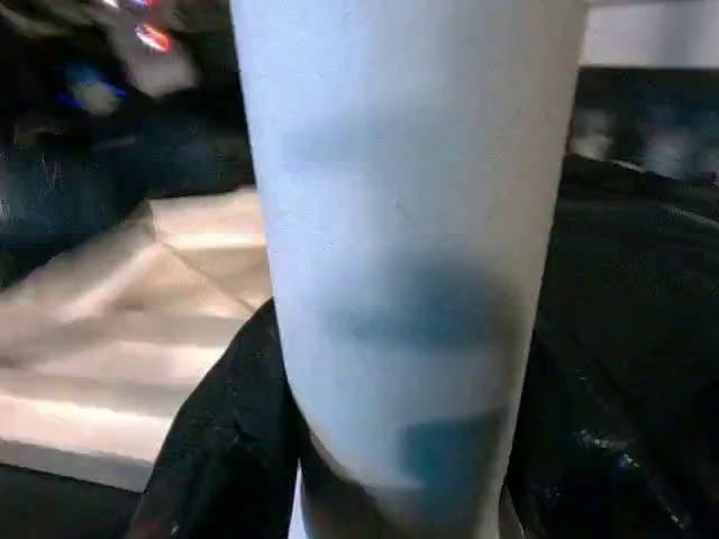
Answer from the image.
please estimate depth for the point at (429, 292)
0.061 m
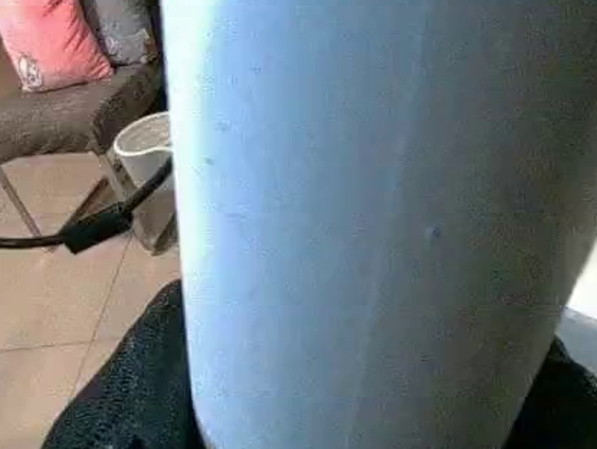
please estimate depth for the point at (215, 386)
0.062 m
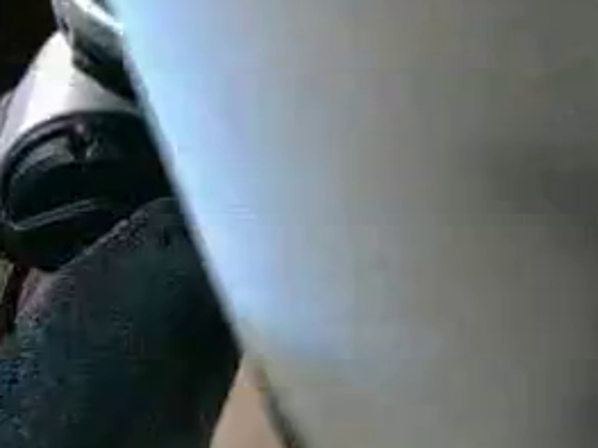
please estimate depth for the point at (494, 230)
0.064 m
